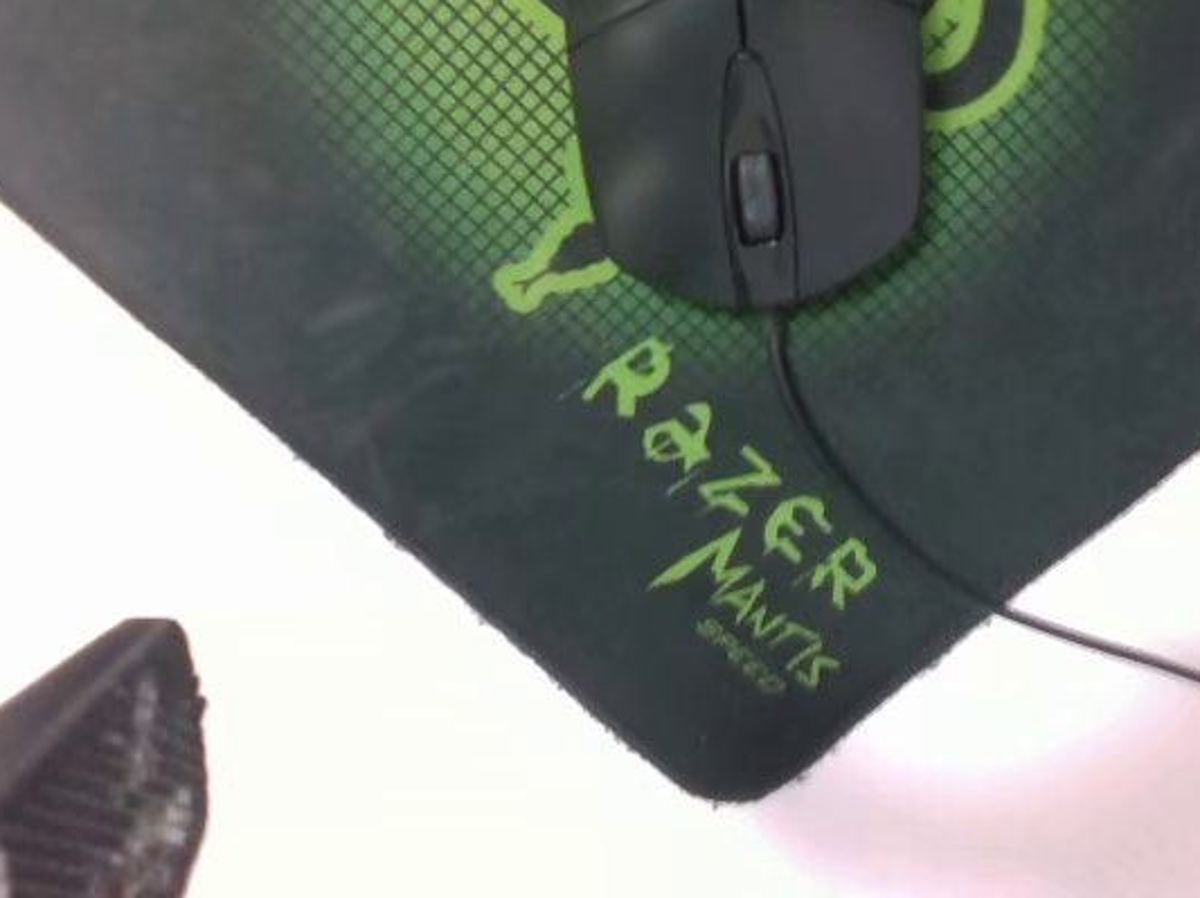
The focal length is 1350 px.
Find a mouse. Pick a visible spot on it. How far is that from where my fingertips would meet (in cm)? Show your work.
Where the fingertips would meet: pixel (718, 714), depth ≈ 12.0 cm
Mouse: pixel (744, 21), depth ≈ 21.4 cm
Ahead = object depth - fingertip depth = 21.4 - 12.0 = 9.4 cm
Right of the fingertips ≈ 0.8 cm
Down from the fingertips ≈ -8.5 cm
Straight-line distance = √(ahead² + right² + down²) = √(9.4² + 0.8² + (-8.5)²) = 12.7 cm
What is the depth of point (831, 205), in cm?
23.4
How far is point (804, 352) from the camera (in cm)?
26.8
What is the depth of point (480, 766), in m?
0.300
